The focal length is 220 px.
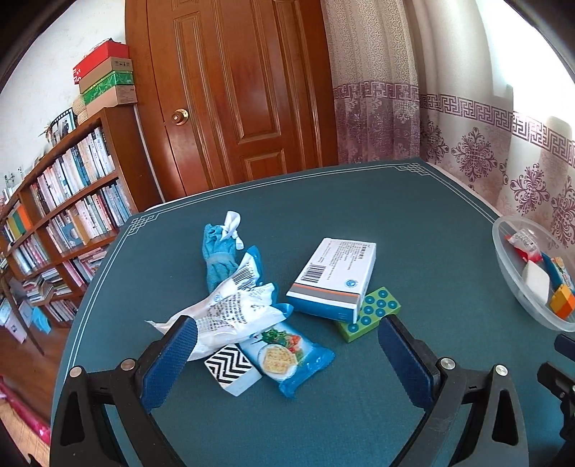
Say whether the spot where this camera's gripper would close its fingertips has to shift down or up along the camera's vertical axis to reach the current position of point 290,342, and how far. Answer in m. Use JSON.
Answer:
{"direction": "down", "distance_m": 0.037}

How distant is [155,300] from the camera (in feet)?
0.811

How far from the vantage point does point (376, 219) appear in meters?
0.313

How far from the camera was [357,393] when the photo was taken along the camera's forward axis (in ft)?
0.480

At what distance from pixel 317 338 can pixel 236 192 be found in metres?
0.352

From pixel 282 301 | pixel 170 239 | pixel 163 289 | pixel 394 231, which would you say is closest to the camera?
pixel 282 301

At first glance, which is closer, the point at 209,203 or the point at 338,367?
the point at 338,367

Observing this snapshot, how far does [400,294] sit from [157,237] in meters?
0.394

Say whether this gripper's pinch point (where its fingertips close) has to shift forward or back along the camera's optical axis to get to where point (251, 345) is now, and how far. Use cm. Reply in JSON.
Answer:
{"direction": "forward", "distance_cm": 4.1}

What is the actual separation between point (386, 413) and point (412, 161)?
1.845ft

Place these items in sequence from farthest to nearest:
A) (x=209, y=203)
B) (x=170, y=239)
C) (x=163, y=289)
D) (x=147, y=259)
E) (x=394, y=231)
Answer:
(x=209, y=203), (x=170, y=239), (x=147, y=259), (x=394, y=231), (x=163, y=289)

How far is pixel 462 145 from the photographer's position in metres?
0.369

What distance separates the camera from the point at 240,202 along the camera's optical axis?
1.325 feet

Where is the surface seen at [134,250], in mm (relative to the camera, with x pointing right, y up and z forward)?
(-289, 4, 339)

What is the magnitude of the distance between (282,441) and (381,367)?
101 mm

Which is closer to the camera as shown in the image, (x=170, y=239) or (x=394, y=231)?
(x=394, y=231)

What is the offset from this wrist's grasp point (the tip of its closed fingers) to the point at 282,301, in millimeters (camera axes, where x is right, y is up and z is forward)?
(-7, -16, 96)

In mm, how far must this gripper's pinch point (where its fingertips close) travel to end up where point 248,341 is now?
69

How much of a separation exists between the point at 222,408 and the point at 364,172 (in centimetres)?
48.3

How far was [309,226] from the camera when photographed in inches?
12.53

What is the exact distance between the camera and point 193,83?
2.097ft

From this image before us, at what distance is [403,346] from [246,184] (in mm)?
450

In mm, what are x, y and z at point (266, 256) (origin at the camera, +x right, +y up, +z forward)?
(-30, -5, 284)

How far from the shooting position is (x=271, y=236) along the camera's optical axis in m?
0.313

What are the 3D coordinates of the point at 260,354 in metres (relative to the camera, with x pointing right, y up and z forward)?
(-0.023, -0.082, 0.164)

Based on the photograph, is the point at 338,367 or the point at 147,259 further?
the point at 147,259

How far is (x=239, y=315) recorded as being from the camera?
0.144 m
